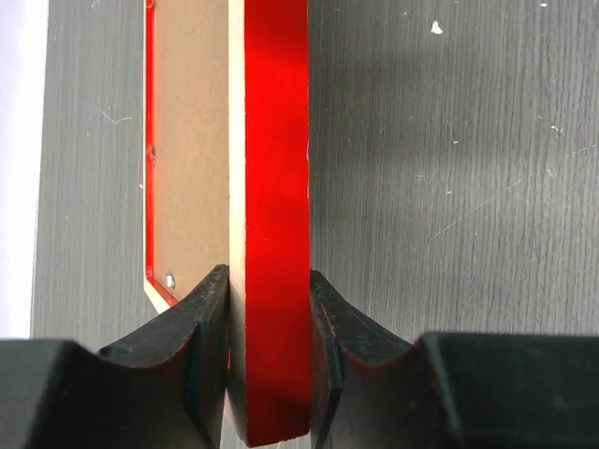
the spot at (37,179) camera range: 534 millimeters
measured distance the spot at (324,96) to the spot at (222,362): 265 millimeters
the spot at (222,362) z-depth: 112 millimeters
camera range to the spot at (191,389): 72 millimeters
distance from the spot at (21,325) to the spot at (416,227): 563 millimeters
